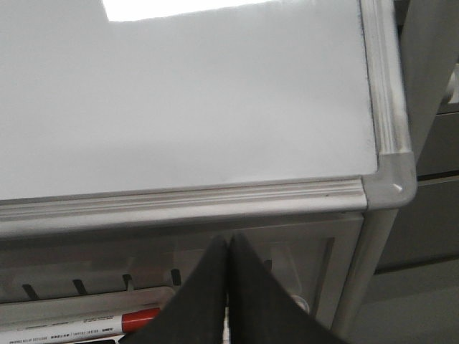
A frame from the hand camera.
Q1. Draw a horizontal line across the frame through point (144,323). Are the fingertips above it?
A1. Yes.

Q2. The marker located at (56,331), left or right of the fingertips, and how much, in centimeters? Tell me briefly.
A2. Looks like 14 cm to the left.

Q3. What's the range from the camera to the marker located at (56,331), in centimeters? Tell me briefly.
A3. Somewhere near 29 cm.

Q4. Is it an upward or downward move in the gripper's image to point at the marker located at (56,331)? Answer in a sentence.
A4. Head down to aim at the marker located at (56,331).

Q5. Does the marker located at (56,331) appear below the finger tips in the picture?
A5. Yes.

